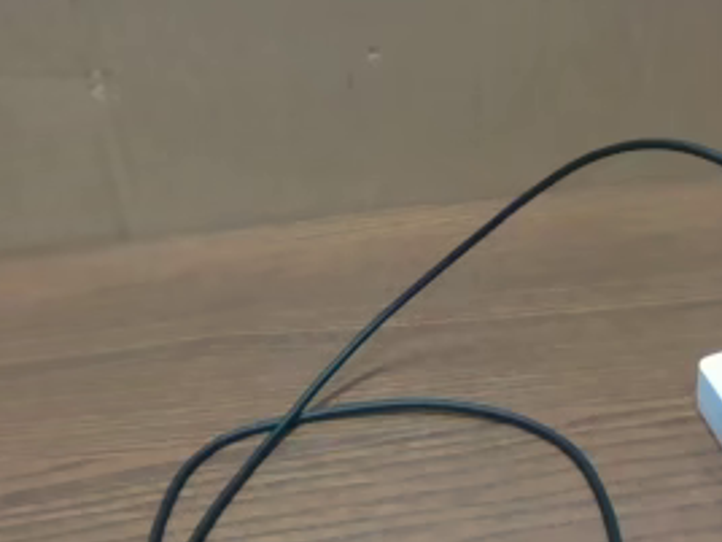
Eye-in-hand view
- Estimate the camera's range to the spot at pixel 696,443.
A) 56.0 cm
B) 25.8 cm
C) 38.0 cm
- C
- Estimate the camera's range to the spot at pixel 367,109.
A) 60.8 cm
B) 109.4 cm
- A
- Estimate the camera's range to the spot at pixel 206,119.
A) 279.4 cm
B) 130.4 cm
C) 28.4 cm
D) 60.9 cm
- D
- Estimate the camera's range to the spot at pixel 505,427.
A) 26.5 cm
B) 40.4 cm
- B
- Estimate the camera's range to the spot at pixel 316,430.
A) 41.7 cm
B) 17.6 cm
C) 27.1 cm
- A
